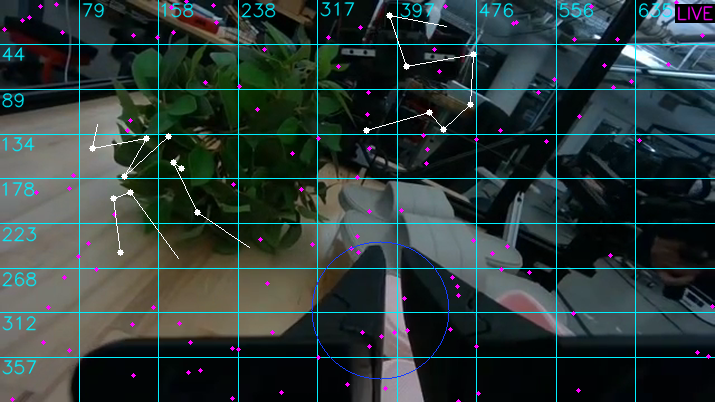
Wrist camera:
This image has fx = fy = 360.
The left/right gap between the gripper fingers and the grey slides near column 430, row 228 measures 2.4 inches right.
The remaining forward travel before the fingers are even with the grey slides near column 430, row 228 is 9.4 inches.
